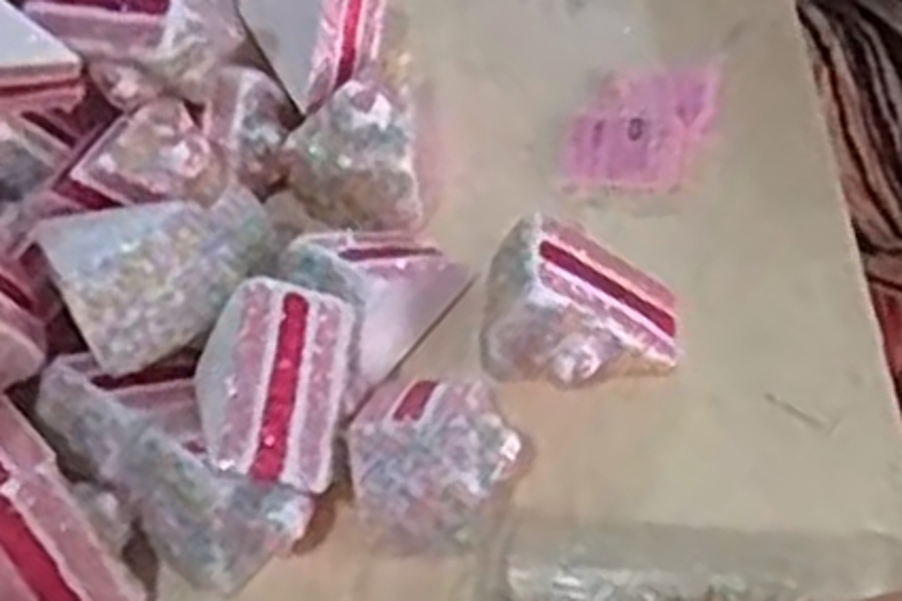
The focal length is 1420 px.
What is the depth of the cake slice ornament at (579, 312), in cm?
66.6
